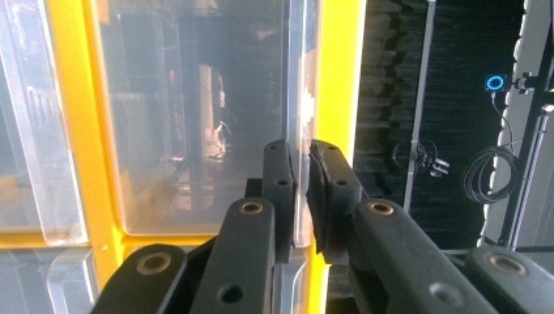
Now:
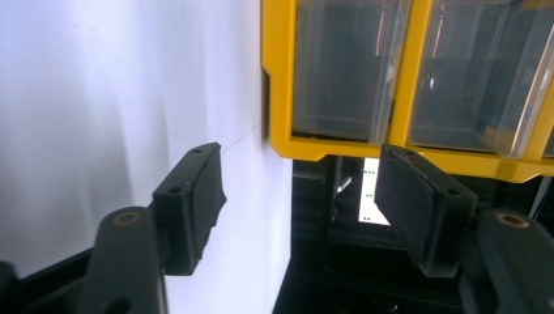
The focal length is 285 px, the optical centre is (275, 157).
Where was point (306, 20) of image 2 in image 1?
out of view
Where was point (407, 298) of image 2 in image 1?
out of view
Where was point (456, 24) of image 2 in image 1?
out of view
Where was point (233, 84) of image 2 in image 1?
out of view
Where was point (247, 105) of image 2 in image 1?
out of view
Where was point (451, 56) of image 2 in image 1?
out of view
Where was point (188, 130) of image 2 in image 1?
out of view
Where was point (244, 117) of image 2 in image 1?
out of view
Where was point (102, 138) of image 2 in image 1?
out of view
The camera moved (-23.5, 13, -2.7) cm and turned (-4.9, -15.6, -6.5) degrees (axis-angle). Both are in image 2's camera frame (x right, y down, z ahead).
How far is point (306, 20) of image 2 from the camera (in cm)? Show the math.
In image 1: out of view, so can't triangulate
Estimated depth ~ 21.8 cm
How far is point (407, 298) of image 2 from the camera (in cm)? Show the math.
In image 1: out of view, so can't triangulate
Estimated depth ~ 106.9 cm
